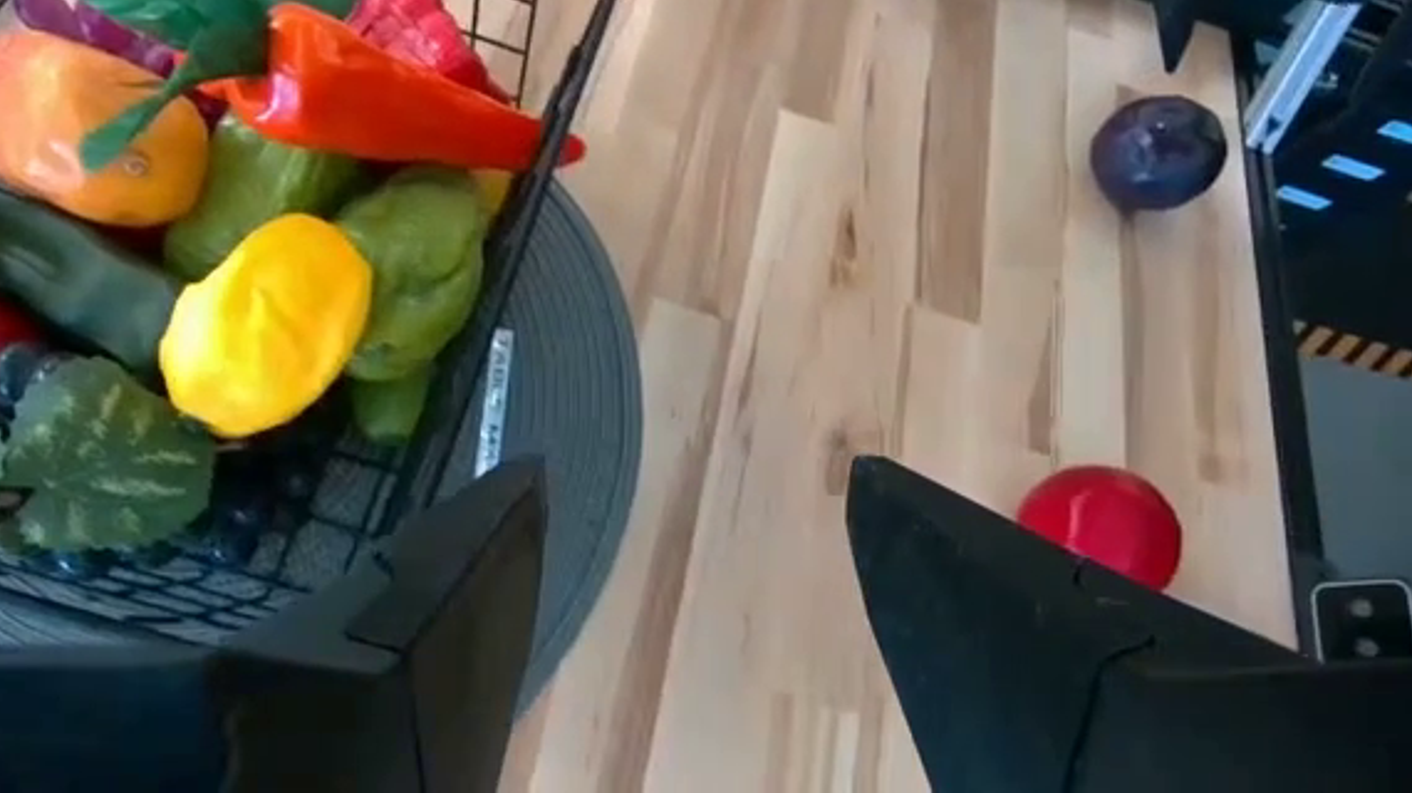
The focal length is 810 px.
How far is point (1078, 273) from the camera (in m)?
0.459
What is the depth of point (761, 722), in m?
0.337
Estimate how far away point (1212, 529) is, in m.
0.414
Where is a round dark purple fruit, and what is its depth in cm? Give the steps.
Location: (1160, 147)
Endpoints: (1159, 97), (1159, 209)
Span in the image = 209 - 97 = 112 px
Physical span ≈ 6.5 cm
Depth = focal length * physical span / span in the image = 810 * 6.5 / 112 = 47.0 cm
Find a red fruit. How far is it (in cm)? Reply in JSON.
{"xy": [1093, 509], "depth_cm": 34.6}
